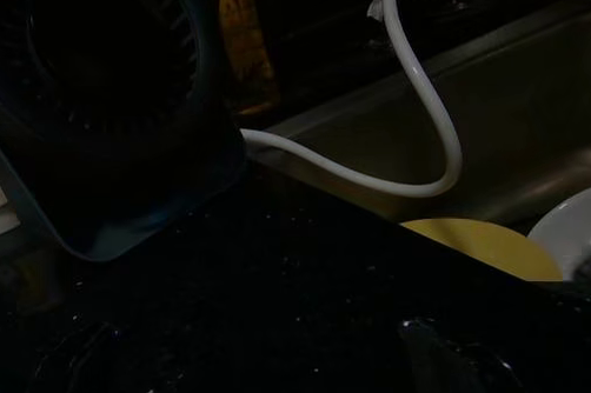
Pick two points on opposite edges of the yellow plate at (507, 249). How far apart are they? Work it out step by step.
Actual span ≈ 13.6 cm
Opposite edges: (433, 218), (561, 273)
Apparent span = √((561 - 433)² + (273 - 218)²) = 139 px
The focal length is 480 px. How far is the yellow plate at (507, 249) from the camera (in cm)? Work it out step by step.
Depth = focal length × actual span / apparent span = 480 × 13.6 / 139 = 47.0 cm
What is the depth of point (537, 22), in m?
0.54
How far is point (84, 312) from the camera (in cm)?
24.6
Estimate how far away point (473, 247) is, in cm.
49.7
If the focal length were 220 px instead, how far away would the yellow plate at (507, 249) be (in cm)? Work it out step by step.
Depth = focal length × actual span / apparent span = 220 × 13.6 / 139 = 21.5 cm
